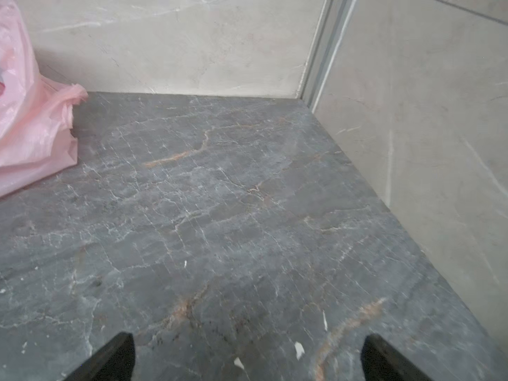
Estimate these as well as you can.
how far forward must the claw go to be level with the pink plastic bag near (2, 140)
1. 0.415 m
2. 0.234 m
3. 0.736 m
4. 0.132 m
4. 0.132 m
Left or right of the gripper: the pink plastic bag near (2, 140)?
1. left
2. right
1. left
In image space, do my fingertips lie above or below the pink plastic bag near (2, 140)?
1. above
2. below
2. below
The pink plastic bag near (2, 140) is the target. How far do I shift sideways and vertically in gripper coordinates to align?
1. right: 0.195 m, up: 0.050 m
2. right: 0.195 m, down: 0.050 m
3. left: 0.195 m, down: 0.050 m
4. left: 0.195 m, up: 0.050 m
4. left: 0.195 m, up: 0.050 m
